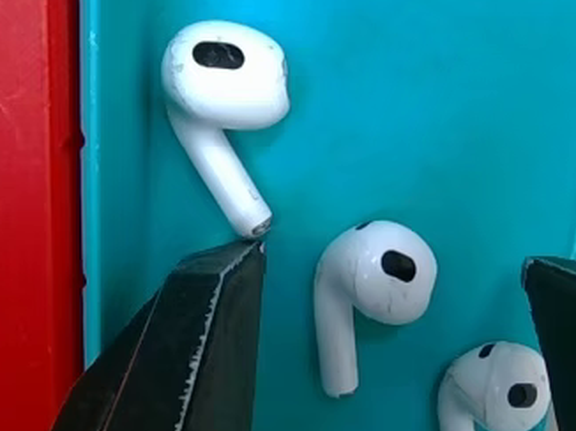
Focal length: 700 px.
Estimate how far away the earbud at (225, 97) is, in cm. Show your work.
Physical span ≈ 2.9 cm
Edge pixels: (218, 22), (239, 233)
Span in the image = sqrt((239 - 218)^2 + (233 - 22)^2) = 212 px
Distance from the camera = focal length * physical span / span in the image = 700 * 2.9 / 212 = 9.6 cm
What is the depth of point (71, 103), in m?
0.089
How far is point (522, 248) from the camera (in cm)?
11.1
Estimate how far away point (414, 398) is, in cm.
11.5
